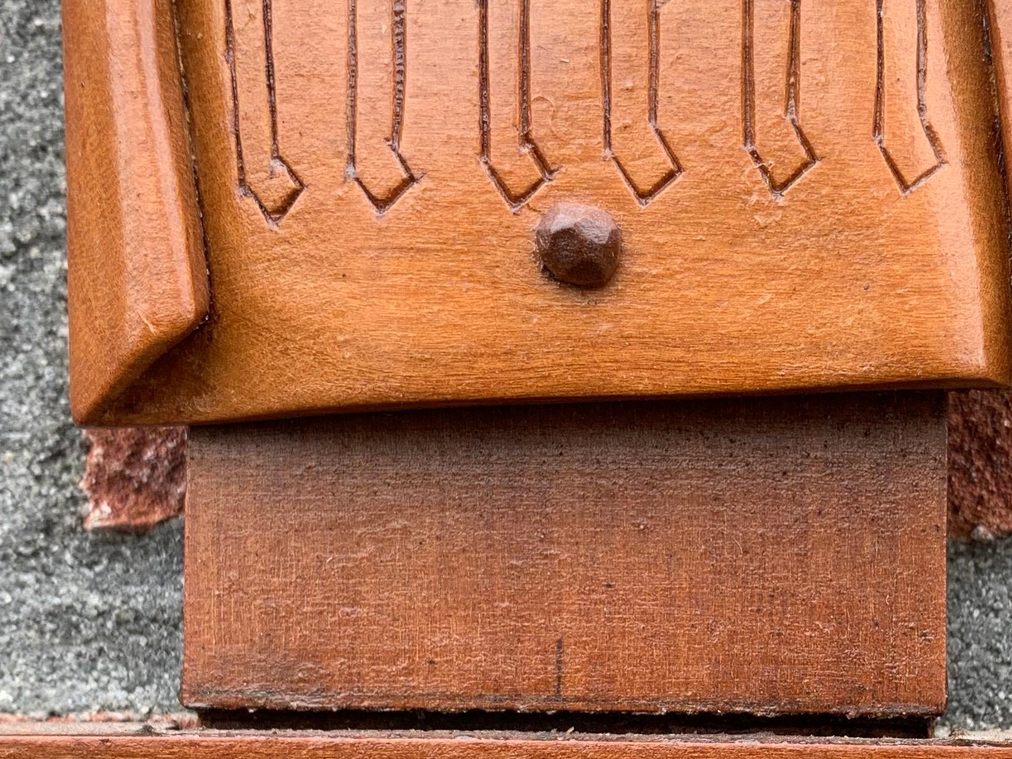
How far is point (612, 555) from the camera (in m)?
0.139
